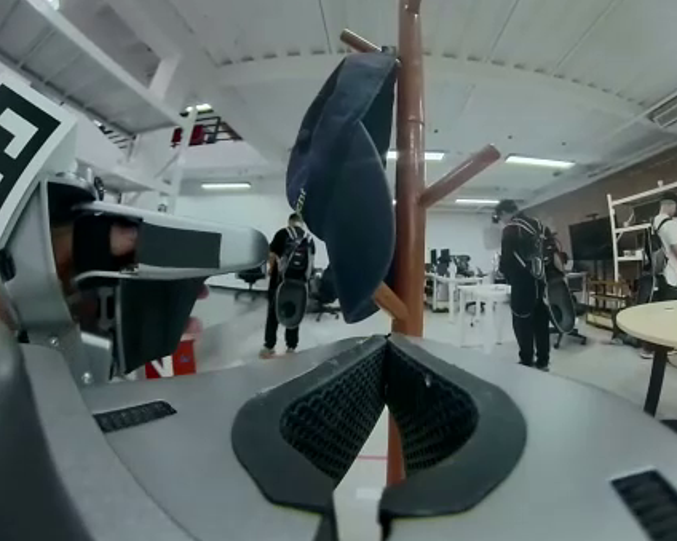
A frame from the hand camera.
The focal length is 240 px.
### Let me know the depth of the surface at column 475, row 236.
A) 13.4 feet
B) 6.8 feet
C) 1.8 feet
D) 3.5 feet
A) 13.4 feet

### Need the farther of the surface at column 369, row 136 and the surface at column 246, row 205 from the camera.
A) the surface at column 369, row 136
B) the surface at column 246, row 205
B) the surface at column 246, row 205

### So how far is the surface at column 369, row 136 from the surface at column 486, row 93?
A) 15.6 feet
B) 8.8 feet
B) 8.8 feet

### Is the surface at column 321, row 286 less than 7.1 feet out from the lens?
A) Yes
B) No
B) No

### Work out how far the surface at column 604, row 198 is from the camera's viewpoint.
A) 1.9 feet
B) 14.5 feet
C) 7.3 feet
D) 3.7 feet
C) 7.3 feet

